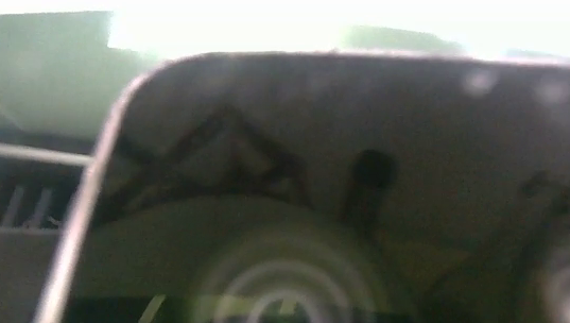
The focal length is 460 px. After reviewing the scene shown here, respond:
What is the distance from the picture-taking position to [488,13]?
528mm

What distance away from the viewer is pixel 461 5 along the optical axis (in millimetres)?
527

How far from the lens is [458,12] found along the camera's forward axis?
524 mm

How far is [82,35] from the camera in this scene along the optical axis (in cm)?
48.7

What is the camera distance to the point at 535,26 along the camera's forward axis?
528mm

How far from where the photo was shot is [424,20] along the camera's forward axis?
0.517 m

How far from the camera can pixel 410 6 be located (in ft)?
1.710

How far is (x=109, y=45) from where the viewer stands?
49.2 centimetres
